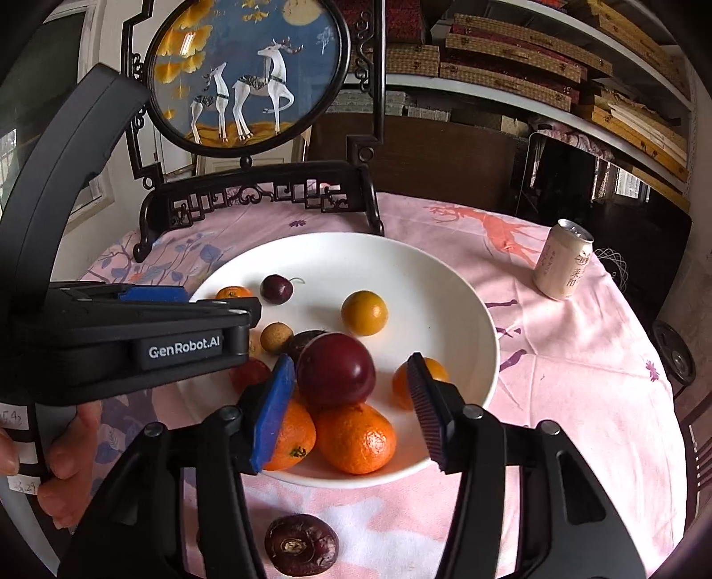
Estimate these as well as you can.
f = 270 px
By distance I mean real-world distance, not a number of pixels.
> Q: distance between point column 287, row 169 and point column 246, row 395? A rough figure will do.
About 352mm.
> From this vantage point, how far off is point column 232, row 194? A rough figure will do.
Its depth is about 383mm.
> is point column 287, row 169 more distant from the lens than point column 309, row 374
Yep
> Let me know the depth of point column 246, row 395. A rough figure will do.
Maybe 89mm.
> What's the range from the camera to point column 271, row 353? A rough figure will do.
About 198mm from the camera.
